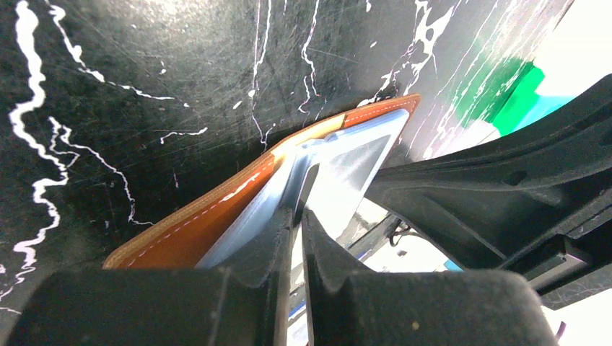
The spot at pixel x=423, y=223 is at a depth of 17.7 centimetres.
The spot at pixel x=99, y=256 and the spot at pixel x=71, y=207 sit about 2.4 centimetres from each other.
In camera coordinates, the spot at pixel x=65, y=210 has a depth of 7.3 centimetres.
